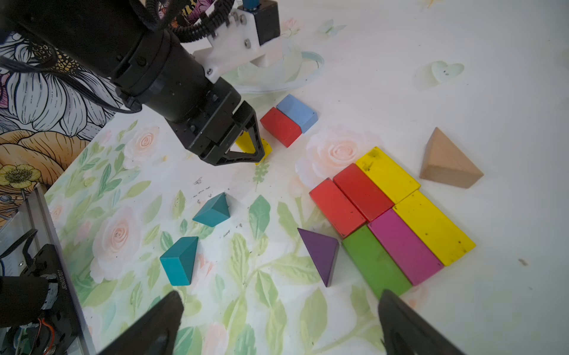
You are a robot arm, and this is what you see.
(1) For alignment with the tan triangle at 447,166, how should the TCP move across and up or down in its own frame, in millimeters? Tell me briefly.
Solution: The gripper should go 151 millimetres right and 21 millimetres up.
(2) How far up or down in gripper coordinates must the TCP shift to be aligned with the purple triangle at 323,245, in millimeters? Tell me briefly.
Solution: Move 45 millimetres down.
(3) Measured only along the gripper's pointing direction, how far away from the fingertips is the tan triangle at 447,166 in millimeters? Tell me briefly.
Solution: Roughly 107 millimetres ahead of the tips.
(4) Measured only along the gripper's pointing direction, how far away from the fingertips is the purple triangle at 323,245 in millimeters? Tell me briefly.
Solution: Roughly 83 millimetres ahead of the tips.
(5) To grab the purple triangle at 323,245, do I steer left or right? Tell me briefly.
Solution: Right, judging by the image.
